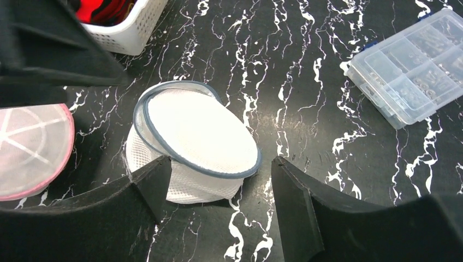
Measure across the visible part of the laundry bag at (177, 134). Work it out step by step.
Real size ≈ 16.2 cm
Endpoints: (139, 100), (237, 190)
Size in pixels = √((237 - 139)² + (190 - 100)²) = 133 px
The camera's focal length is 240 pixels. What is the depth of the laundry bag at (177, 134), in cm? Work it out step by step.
Depth = focal length × real size / size in pixels = 240 × 16.2 / 133 = 29.2 cm
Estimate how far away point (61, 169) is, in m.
0.34
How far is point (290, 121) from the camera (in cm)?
39.1
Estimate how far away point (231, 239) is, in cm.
33.2
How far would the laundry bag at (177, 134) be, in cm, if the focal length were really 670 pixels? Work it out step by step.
Depth = focal length × real size / size in pixels = 670 × 16.2 / 133 = 81.6 cm
